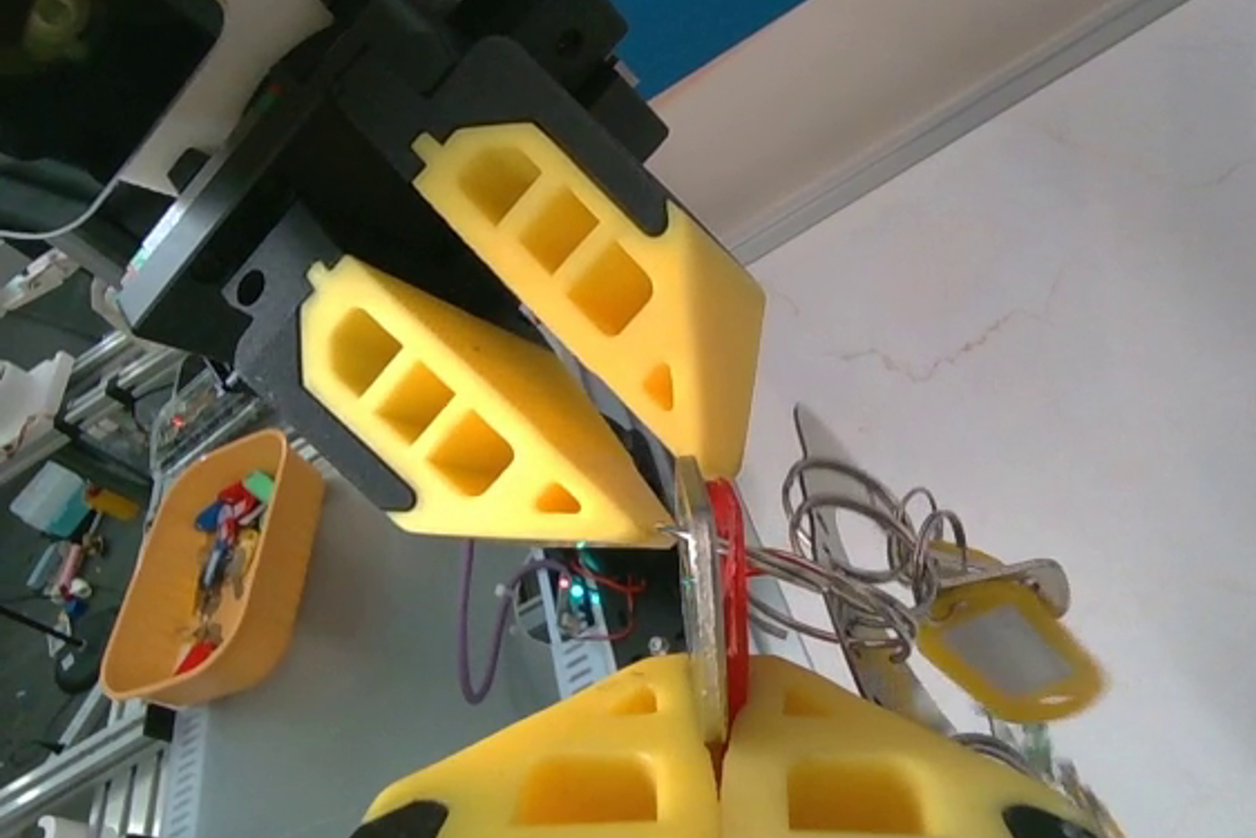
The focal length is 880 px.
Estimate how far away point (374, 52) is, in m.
0.132
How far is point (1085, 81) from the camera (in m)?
0.722
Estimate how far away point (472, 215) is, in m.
0.125
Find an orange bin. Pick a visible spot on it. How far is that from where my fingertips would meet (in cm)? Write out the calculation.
Where the fingertips would meet: pixel (723, 702), depth ≈ 9.4 cm
Orange bin: pixel (150, 640), depth ≈ 78.4 cm
Ahead = object depth − fingertip depth = 78.4 − 9.4 = 69.0 cm
Right of the fingertips ≈ -50.6 cm
Down from the fingertips ≈ 19.3 cm
Distance = √(ahead² + right² + down²) = √(69.0² + (-50.6)² + 19.3²) = 87.7 cm
